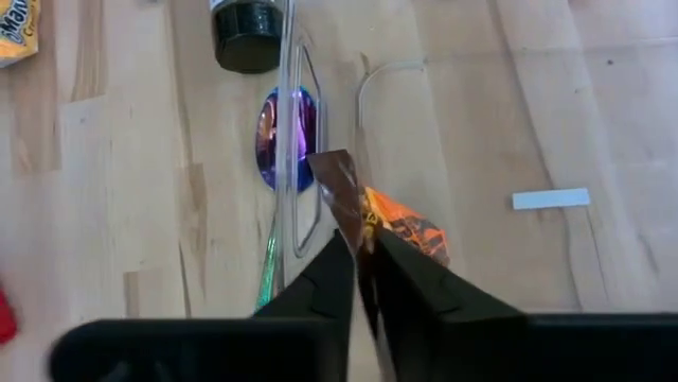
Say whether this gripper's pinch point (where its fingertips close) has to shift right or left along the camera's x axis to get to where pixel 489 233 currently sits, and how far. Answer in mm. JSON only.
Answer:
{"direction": "right", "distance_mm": 76}

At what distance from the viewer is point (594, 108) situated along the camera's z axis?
0.633 feet

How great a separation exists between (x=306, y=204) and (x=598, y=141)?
0.556 ft

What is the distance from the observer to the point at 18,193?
0.824 feet

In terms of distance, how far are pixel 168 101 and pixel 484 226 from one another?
0.724ft

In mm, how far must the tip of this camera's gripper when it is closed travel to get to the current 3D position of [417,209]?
101

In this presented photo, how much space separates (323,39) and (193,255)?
0.163m

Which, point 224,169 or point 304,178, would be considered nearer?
point 304,178

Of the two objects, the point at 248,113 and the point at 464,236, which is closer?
the point at 464,236

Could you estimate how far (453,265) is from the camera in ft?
0.645

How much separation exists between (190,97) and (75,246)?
0.131m

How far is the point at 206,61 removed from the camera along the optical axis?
23.8cm

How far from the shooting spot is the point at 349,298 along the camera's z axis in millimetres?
67

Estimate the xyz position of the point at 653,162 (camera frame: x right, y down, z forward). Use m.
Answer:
(0.171, -0.014, 0.185)

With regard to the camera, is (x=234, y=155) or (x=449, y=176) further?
(x=234, y=155)

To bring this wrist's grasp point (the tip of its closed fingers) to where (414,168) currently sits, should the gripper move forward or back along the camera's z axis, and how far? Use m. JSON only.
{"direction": "forward", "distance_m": 0.097}

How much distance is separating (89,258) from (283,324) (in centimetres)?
26.1

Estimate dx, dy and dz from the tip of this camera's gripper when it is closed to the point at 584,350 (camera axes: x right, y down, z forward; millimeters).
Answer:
(15, -1, -73)

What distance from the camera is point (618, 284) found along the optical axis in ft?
0.596

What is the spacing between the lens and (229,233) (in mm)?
221

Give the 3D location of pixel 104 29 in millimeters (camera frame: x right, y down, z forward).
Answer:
(-174, -118, 255)

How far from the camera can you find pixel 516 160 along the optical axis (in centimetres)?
19.7

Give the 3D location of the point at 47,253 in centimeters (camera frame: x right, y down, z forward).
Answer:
(-20.5, 4.6, 24.2)

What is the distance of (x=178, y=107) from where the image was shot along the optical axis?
0.778 feet

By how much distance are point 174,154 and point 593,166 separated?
257 mm
